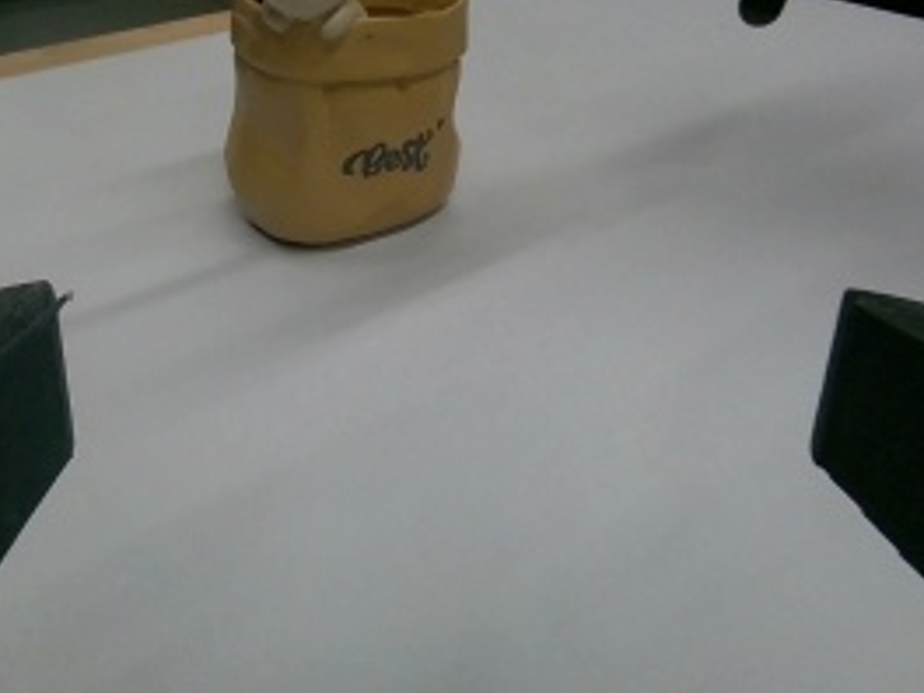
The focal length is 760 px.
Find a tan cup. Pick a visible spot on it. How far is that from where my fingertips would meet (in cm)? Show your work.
Where the fingertips would meet: at (430, 324), depth ≈ 11.4 cm
Tan cup: at (341, 148), depth ≈ 23.9 cm
Ahead = object depth - fingertip depth = 23.9 - 11.4 = 12.5 cm
Right of the fingertips ≈ -1.7 cm
Down from the fingertips ≈ -4.7 cm
Distance = √(ahead² + right² + down²) = √(12.5² + (-1.7)² + (-4.7)²) = 13.5 cm
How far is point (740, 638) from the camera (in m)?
0.149
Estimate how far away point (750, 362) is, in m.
0.216
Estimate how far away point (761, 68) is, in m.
0.414
